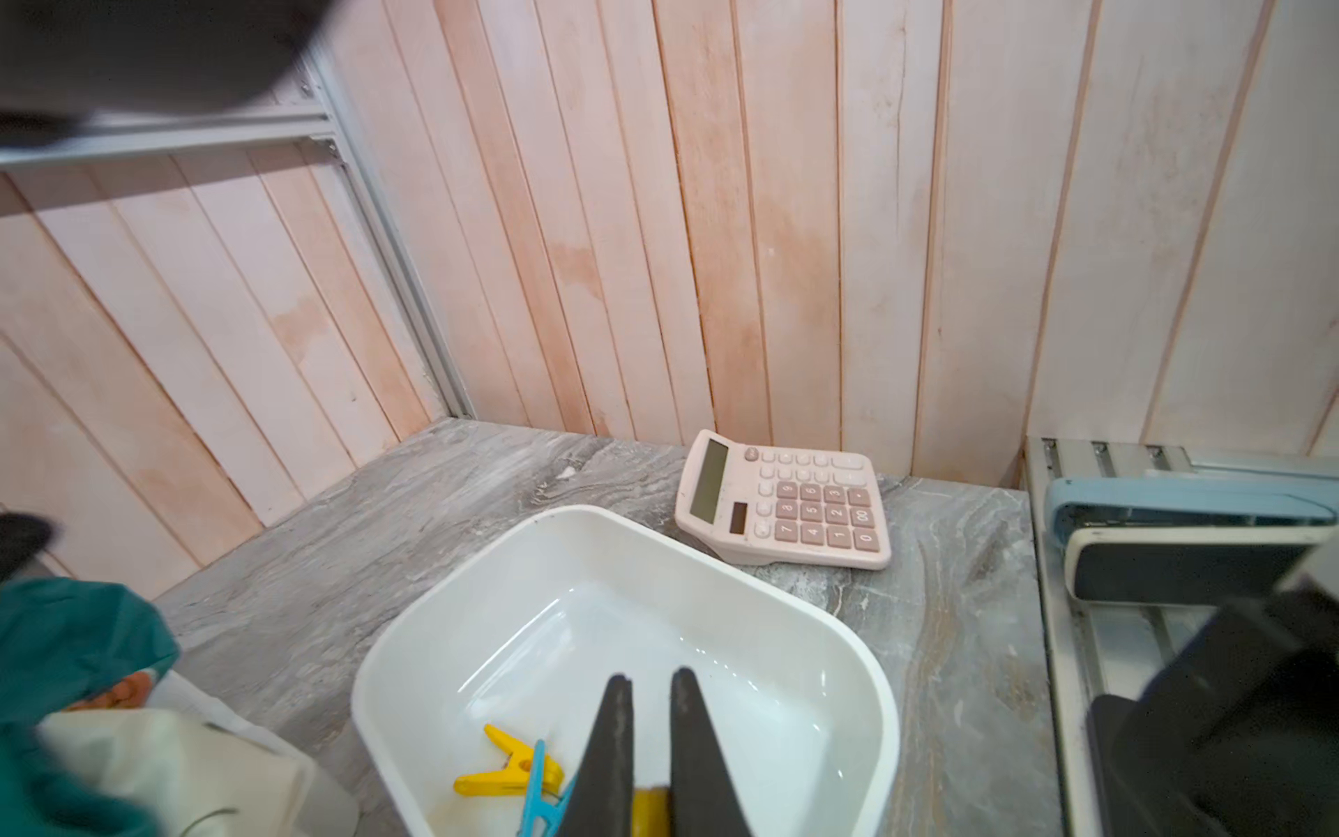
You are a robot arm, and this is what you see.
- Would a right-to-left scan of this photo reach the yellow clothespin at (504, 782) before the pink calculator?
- No.
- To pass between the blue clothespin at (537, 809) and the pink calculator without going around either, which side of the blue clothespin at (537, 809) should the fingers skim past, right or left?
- Right.
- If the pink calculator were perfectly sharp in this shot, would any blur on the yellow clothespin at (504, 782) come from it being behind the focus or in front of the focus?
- In front of the focus.
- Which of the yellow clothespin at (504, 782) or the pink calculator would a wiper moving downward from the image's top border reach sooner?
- The pink calculator.
